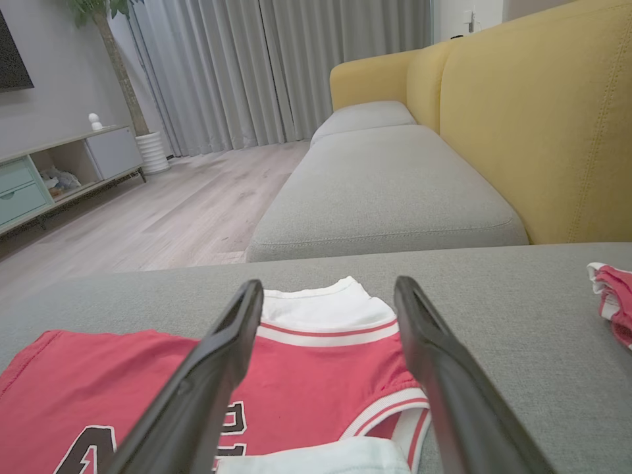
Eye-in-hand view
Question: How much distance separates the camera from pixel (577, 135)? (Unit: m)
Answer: 0.482 metres

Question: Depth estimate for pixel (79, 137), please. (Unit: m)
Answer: 2.334 metres

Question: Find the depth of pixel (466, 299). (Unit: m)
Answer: 0.330 metres

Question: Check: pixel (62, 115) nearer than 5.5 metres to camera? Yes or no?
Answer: yes

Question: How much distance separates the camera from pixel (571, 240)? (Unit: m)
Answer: 0.524 metres

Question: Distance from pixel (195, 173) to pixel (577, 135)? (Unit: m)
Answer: 2.914 metres

